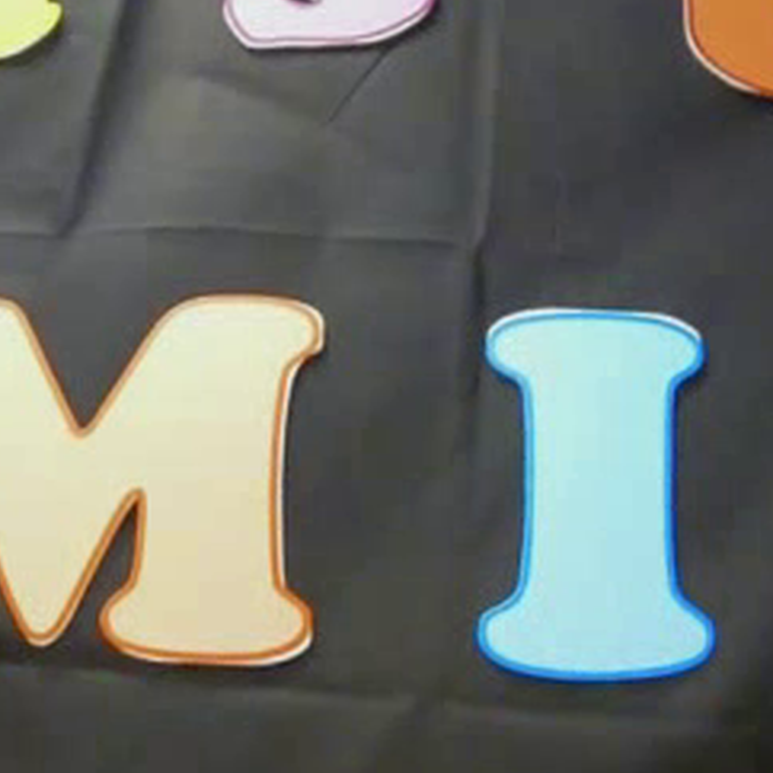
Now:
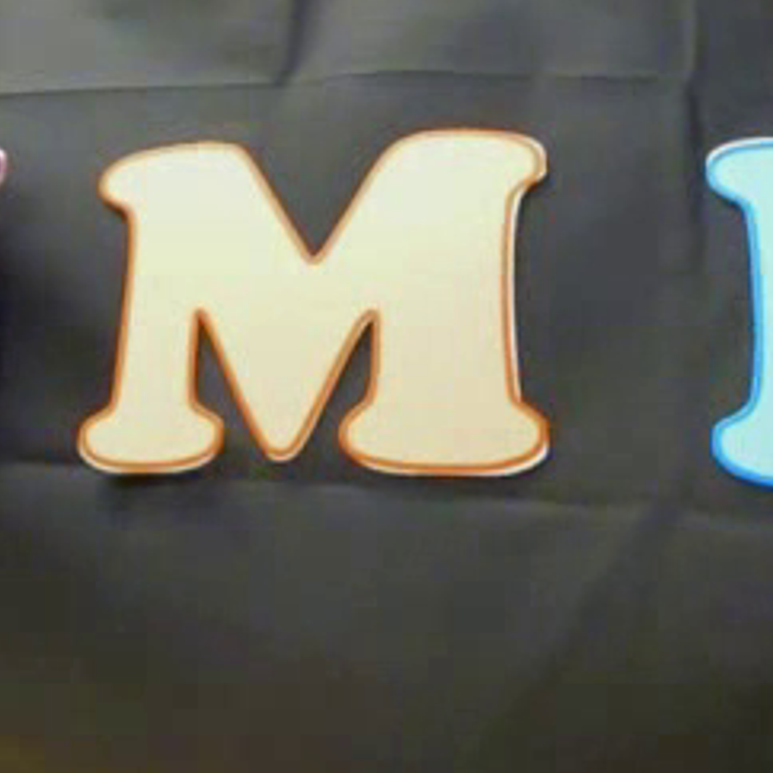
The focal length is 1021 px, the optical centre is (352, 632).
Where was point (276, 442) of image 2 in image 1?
[36, 625]
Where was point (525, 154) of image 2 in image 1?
[304, 325]
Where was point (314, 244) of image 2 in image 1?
[83, 416]
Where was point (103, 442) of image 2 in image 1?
out of view
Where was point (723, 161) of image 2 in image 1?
[504, 334]
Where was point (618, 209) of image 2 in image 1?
[394, 385]
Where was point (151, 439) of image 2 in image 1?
out of view
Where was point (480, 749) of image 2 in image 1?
out of view
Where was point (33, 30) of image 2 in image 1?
out of view
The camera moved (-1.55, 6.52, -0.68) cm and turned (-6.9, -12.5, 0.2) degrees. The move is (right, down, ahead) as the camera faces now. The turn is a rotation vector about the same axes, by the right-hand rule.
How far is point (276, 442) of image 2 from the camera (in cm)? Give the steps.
Same point in image 1: (36, 625)
Lens distortion: too large to triangulate
Depth by eye ~ 76.5 cm
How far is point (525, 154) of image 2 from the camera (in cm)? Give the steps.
Same point in image 1: (304, 325)
Lens distortion: too large to triangulate
Depth by eye ~ 70.4 cm
